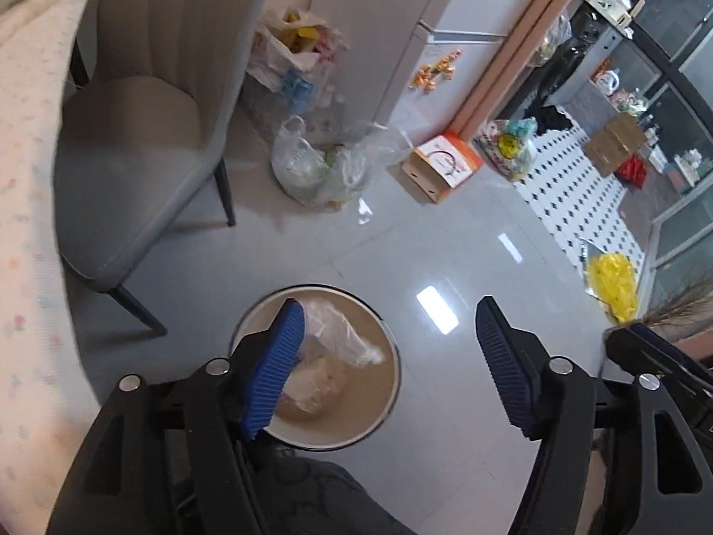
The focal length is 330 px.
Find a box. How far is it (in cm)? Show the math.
Location: (445, 162)
Opposite edges: (422, 144), (460, 183)
Apparent span = sqrt((460 - 422)^2 + (183 - 144)^2) = 54 px
Actual span ≈ 20.2 cm
Depth = focal length * actual span / apparent span = 330 * 20.2 / 54 = 123.4 cm
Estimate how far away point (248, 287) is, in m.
0.810
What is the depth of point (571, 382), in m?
0.067
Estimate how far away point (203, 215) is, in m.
0.853
